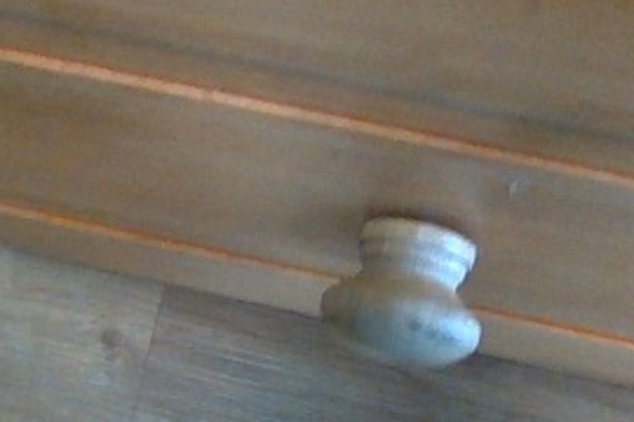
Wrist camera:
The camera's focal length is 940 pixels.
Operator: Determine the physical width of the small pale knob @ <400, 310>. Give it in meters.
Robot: 0.020 m
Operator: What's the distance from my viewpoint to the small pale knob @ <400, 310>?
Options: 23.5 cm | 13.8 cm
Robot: 13.8 cm
